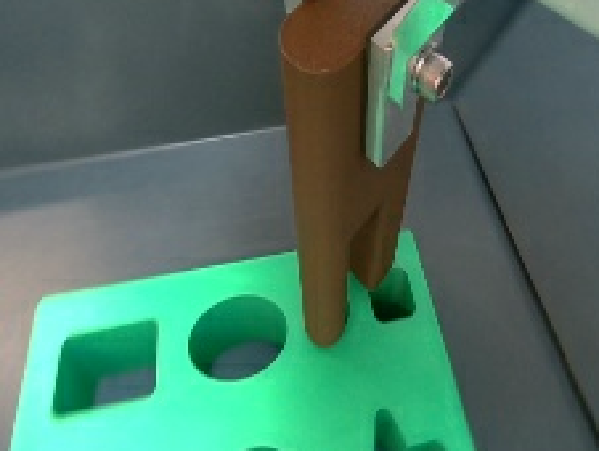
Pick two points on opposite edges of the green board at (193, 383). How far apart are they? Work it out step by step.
True span ~ 23.5 cm
Endpoints: (25, 383), (454, 383)
Apparent span = 454 - 25 = 429 px
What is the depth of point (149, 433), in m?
0.213
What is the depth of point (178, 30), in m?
0.329
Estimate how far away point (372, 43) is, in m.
0.120
